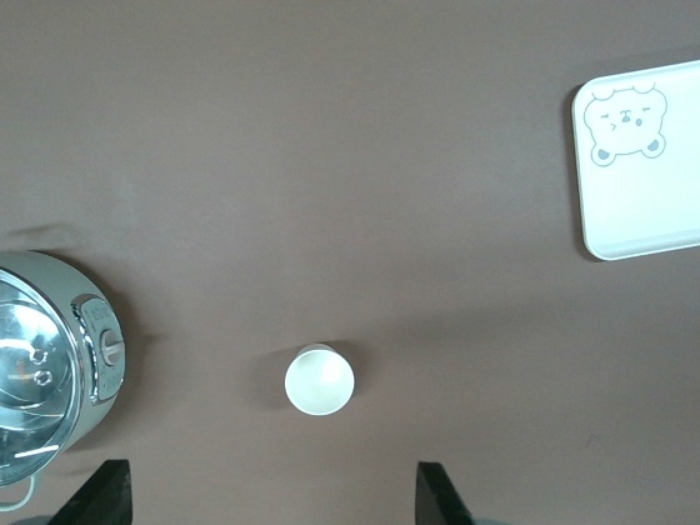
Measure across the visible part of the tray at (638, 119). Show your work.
Actual size ≈ 22.1 cm
Opposite edges: (634, 73), (649, 253)
Size in the image = √((649 - 634)² + (253 - 73)²) = 181 px
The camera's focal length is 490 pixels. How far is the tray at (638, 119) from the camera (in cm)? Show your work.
Distance from the camera = focal length · actual size / size in the image = 490 · 22.1 / 181 = 59.8 cm
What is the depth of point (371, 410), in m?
0.64
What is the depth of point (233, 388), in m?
0.63
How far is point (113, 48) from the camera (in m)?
0.58
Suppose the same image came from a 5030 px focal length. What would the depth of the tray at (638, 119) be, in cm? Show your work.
Distance from the camera = focal length · actual size / size in the image = 5030 · 22.1 / 181 = 614.2 cm
